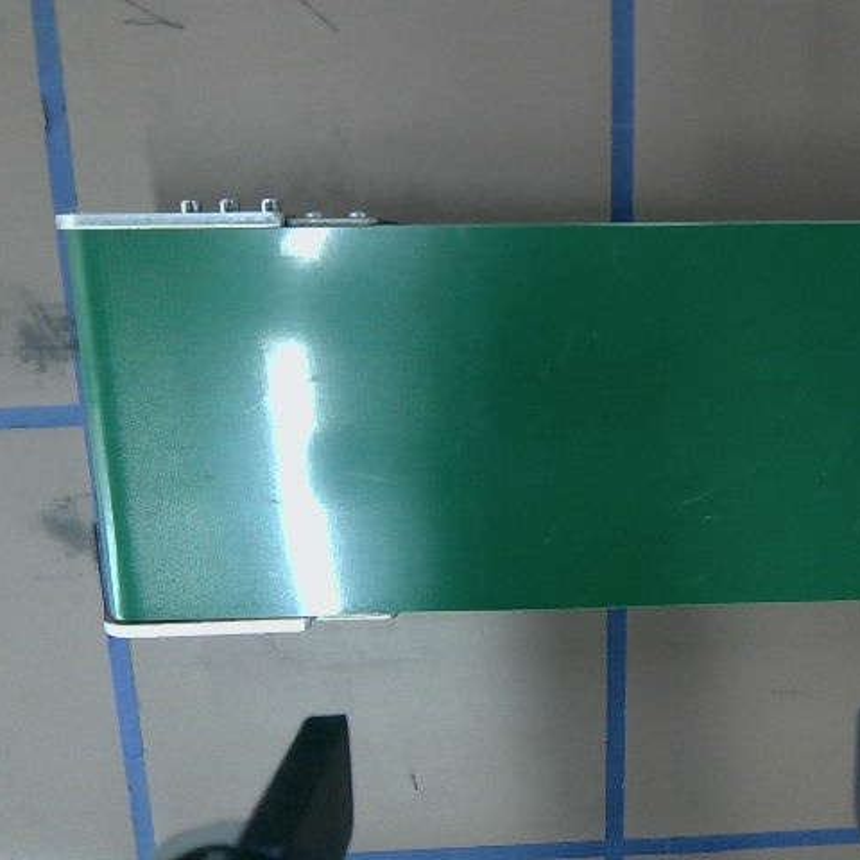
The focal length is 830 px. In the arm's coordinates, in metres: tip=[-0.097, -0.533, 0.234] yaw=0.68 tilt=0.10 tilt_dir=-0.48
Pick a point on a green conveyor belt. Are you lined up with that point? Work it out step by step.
Green conveyor belt: pixel (635, 414)
Going straight down, the gripper lands at: (546, 497)
Error right in the picture: about 0.035 m
Error up in the picture: about 0.032 m
Picture right, in the arm's axes = (cos(yaw), sin(yaw)) = (cos(0.68), sin(0.68)) = (0.778, 0.629)
Picture up, in the arm's axes = (-sin(yaw), cos(yaw)) = (-0.629, 0.778)
Move = error right * picture right + error up * picture up = 0.035 * (0.778, 0.629) + 0.032 * (-0.629, 0.778) = (0.007, 0.047) m
Goal = tip + move = (-0.097, -0.533) + (0.007, 0.047) = (-0.090, -0.486) m
Length of the move = sqrt(0.007^2 + 0.047^2) = 0.048 m
Lined up (within 0.02 m)? 0.048 >= 0.02, so no
